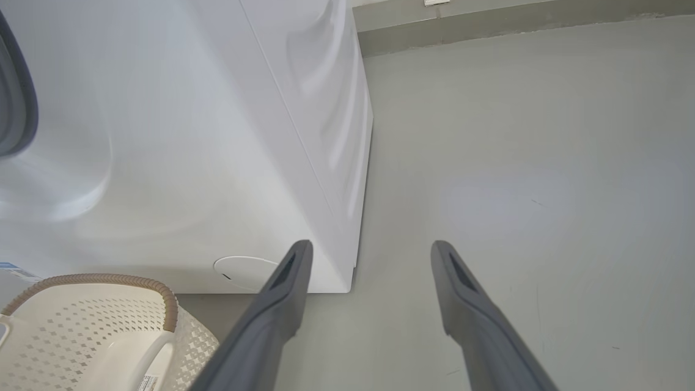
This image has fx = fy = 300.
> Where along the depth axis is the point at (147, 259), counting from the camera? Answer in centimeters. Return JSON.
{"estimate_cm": 37.0}
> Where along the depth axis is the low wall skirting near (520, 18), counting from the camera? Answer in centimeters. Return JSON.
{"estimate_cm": 74.3}
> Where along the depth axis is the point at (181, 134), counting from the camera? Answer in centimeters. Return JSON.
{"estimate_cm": 20.3}
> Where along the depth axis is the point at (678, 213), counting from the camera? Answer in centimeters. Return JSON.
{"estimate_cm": 36.9}
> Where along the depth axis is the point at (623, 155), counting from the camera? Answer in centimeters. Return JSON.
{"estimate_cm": 45.3}
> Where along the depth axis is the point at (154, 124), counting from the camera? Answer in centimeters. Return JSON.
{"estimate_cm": 19.9}
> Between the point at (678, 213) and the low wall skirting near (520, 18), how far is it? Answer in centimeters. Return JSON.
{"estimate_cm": 60.9}
